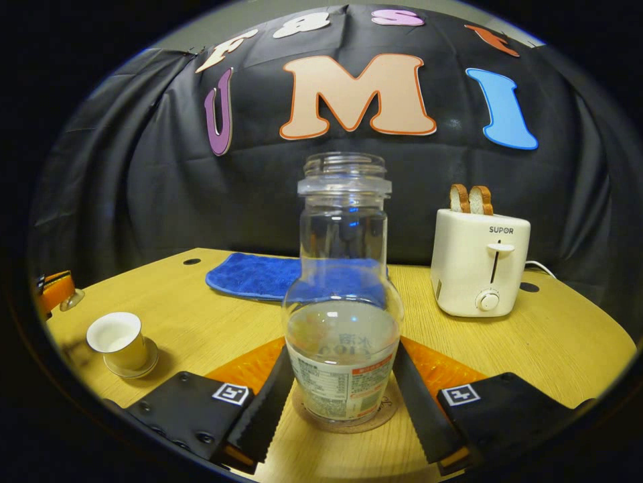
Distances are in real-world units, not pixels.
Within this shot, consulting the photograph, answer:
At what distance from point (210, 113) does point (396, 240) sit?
0.690 metres

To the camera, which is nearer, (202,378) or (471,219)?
(202,378)

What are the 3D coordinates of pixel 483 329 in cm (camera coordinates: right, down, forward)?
(18.6, 11.9, 17.7)

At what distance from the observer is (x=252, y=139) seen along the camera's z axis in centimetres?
46.0

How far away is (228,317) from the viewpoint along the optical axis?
24.9 cm

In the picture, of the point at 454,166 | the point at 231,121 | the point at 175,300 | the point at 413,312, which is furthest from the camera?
the point at 231,121

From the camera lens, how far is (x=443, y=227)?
0.871 ft

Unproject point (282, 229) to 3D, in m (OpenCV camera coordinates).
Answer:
(-0.094, -0.034, 0.513)

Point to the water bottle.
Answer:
(343, 322)

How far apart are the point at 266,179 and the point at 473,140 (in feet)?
1.522

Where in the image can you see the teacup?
(118,341)

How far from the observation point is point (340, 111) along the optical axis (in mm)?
367

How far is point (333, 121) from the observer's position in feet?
1.250

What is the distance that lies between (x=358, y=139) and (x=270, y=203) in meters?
0.261

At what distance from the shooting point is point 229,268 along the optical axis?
37.2cm

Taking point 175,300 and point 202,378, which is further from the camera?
point 175,300

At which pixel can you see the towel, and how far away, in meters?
(249, 276), 0.343 meters

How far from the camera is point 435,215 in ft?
1.224

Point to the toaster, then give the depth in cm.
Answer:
[480,261], 18.8 cm

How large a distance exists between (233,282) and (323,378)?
11.20 inches

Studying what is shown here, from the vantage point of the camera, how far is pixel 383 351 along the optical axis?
0.254ft

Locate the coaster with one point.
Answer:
(343, 422)
